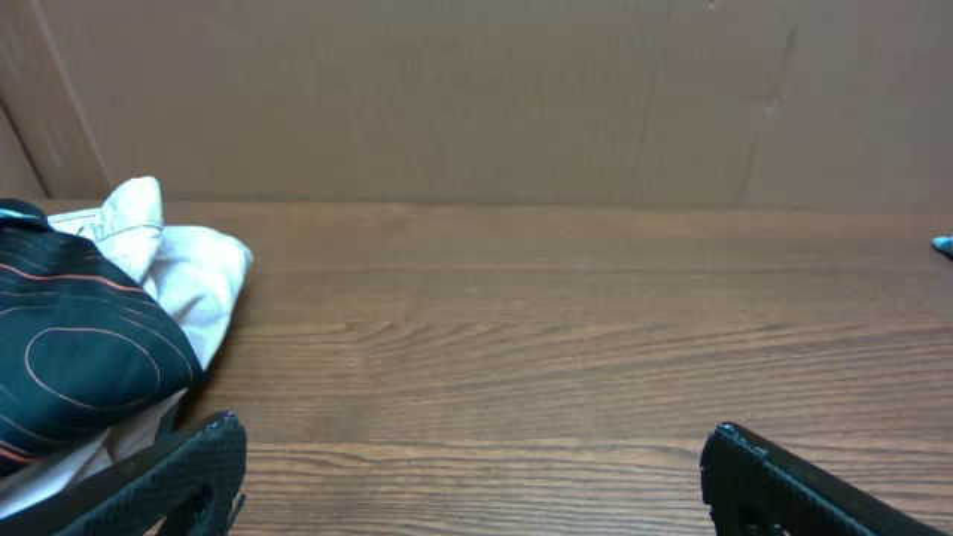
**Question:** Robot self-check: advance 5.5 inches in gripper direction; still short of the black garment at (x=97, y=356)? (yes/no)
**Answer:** no

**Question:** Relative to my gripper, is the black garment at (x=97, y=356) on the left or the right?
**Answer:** left

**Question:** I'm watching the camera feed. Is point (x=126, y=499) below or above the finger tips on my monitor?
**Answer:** below

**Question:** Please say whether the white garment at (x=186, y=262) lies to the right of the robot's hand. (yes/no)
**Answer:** no

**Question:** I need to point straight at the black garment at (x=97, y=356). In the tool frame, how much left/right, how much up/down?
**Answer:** 6.5 inches left, 2.1 inches down

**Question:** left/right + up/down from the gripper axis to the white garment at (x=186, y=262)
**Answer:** 8.5 inches left, 3.2 inches down

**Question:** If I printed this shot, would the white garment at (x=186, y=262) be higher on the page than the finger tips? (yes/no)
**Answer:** yes

